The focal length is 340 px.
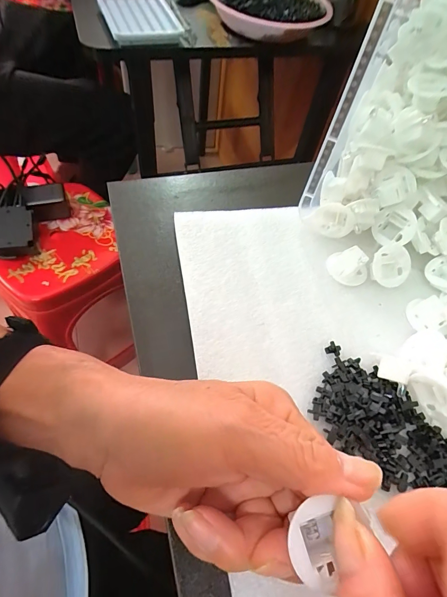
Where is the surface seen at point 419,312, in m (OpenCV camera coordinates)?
(0.148, 0.011, 0.254)

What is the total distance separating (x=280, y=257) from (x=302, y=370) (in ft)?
0.313

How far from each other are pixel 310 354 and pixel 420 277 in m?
0.123

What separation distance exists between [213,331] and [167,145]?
4.884 ft

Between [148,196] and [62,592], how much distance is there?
0.324m

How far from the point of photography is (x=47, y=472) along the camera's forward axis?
0.624 ft

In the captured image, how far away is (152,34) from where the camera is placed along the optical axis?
0.448 m

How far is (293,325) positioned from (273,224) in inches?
3.84

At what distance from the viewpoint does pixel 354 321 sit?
0.249 meters

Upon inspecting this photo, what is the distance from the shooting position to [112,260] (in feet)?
2.172

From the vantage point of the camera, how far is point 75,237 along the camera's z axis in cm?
68.9

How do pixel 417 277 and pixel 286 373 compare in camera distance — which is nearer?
pixel 286 373

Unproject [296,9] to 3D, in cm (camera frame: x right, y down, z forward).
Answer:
(10.7, -42.0, 48.9)

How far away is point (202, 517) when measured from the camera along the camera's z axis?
0.445ft

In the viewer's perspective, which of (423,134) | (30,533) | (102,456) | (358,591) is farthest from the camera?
(423,134)

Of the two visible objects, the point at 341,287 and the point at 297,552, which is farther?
the point at 341,287

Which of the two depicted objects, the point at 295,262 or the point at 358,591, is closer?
the point at 358,591

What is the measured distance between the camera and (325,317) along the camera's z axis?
24.7 centimetres

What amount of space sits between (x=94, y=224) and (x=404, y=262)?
0.618 metres

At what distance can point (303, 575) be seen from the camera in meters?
0.123

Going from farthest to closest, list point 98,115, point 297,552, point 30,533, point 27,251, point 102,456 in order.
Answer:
1. point 98,115
2. point 27,251
3. point 30,533
4. point 102,456
5. point 297,552

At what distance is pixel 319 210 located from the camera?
28.1cm

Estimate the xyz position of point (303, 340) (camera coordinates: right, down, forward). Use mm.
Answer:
(57, 30, 237)
